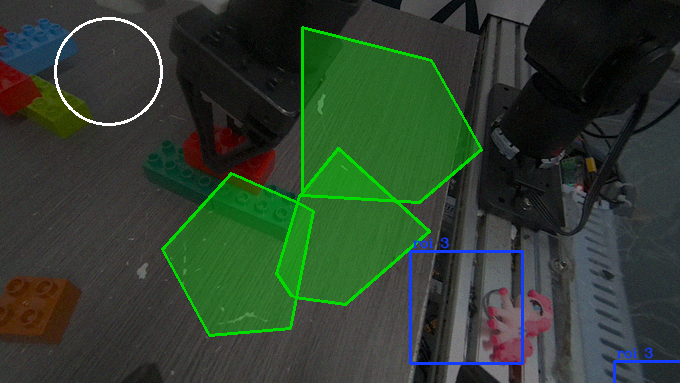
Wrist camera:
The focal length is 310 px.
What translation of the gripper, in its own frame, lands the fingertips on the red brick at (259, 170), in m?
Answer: left 0.032 m; up 0.008 m; forward 0.155 m
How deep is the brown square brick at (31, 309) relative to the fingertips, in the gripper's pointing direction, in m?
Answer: 0.068 m
